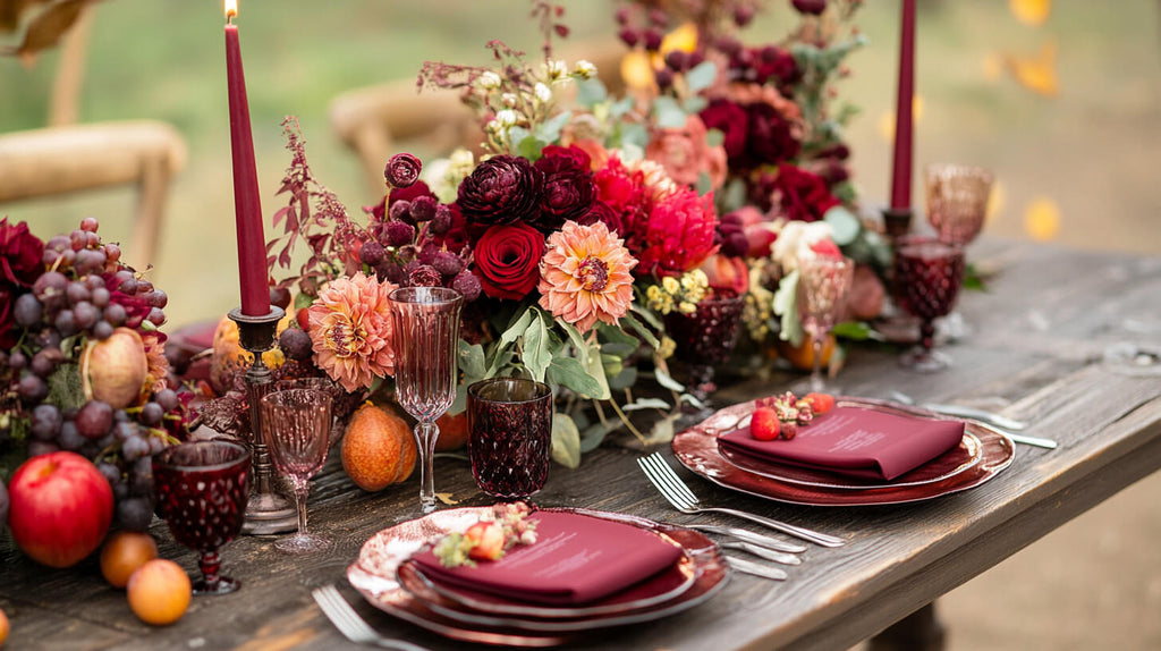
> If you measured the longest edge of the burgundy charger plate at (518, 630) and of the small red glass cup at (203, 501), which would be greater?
burgundy charger plate
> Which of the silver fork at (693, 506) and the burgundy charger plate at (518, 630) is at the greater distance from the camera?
silver fork
